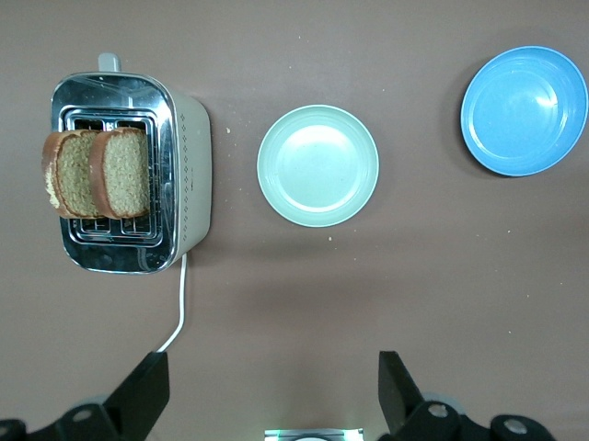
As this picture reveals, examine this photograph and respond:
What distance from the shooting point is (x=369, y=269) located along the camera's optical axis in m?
0.64

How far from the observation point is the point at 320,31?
567 mm

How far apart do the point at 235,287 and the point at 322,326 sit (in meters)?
0.18

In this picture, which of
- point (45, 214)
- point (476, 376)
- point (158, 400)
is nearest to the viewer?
point (158, 400)

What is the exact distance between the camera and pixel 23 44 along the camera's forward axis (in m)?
0.58

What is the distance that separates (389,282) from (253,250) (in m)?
0.25

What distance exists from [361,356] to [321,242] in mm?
237

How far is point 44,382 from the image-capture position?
69.9 cm

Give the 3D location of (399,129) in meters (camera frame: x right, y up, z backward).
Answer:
(0.170, 0.159, -0.592)

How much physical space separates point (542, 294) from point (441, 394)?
26.6 centimetres

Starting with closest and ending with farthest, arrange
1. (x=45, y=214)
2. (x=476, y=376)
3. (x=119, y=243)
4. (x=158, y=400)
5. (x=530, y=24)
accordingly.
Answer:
1. (x=158, y=400)
2. (x=119, y=243)
3. (x=530, y=24)
4. (x=45, y=214)
5. (x=476, y=376)

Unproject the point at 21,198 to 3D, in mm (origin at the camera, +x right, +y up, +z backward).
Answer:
(-493, 46, -631)

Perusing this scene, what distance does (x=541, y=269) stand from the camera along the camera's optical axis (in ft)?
2.07

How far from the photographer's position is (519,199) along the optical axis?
60.8 centimetres

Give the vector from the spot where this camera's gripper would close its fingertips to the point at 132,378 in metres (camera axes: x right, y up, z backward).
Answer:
(-0.048, 0.007, 0.038)

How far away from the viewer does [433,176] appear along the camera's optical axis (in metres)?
0.60

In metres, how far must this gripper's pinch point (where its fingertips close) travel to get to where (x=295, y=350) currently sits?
0.54

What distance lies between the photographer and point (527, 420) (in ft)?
0.32

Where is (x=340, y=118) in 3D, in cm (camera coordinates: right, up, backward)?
(6.9, 17.2, -57.5)

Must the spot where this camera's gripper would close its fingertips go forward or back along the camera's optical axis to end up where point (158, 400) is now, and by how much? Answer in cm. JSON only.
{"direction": "back", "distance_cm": 2.3}

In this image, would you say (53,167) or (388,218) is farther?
(388,218)

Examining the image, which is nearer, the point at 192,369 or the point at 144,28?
the point at 144,28

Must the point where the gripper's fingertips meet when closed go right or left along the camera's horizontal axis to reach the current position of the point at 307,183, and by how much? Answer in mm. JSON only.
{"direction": "right", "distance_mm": 28}

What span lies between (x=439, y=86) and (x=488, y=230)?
0.26 m

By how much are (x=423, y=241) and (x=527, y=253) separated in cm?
18.7

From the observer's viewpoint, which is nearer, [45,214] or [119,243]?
[119,243]

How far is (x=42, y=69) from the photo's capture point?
58.8 cm
